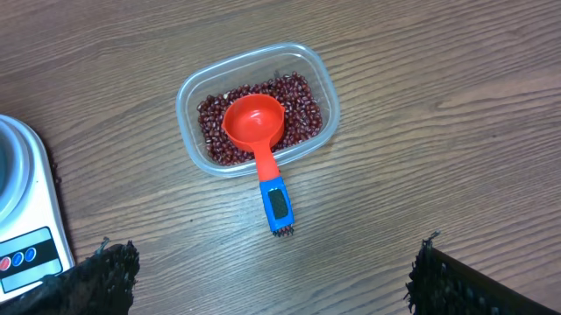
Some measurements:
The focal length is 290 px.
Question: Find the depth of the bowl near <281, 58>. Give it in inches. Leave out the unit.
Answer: 12.0

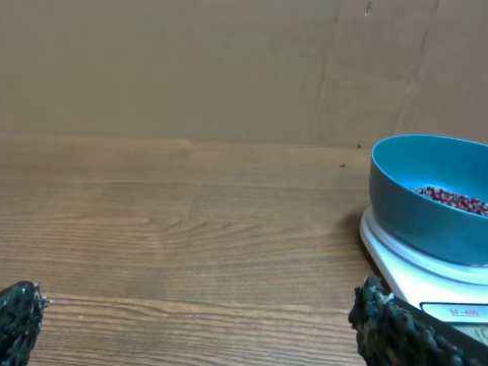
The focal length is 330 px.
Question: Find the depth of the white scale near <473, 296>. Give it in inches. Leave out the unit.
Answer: 11.0

